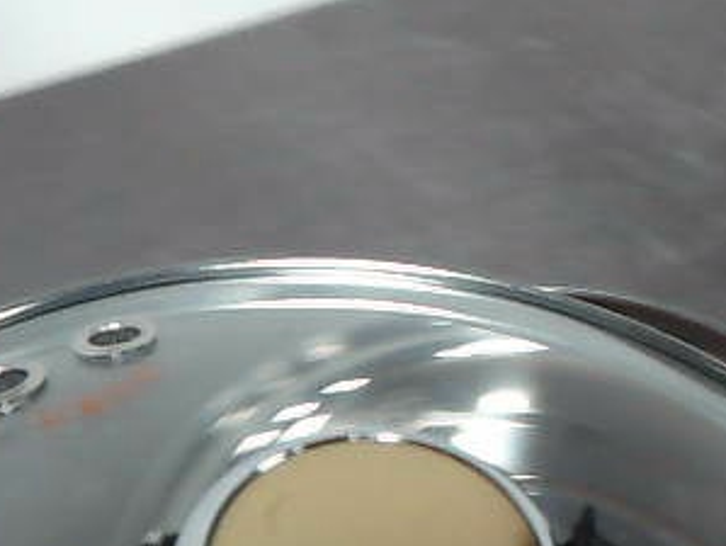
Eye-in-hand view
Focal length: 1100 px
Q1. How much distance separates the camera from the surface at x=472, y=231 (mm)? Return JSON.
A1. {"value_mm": 632}

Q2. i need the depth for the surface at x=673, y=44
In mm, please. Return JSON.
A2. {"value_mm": 760}

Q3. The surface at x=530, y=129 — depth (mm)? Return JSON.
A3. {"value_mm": 700}

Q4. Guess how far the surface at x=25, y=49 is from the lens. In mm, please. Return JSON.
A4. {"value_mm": 710}

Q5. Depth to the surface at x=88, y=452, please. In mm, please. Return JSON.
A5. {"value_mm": 173}

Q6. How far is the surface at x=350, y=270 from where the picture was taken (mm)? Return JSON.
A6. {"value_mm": 201}

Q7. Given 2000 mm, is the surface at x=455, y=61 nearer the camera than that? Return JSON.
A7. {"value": true}

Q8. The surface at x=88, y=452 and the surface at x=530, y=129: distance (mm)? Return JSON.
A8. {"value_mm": 560}

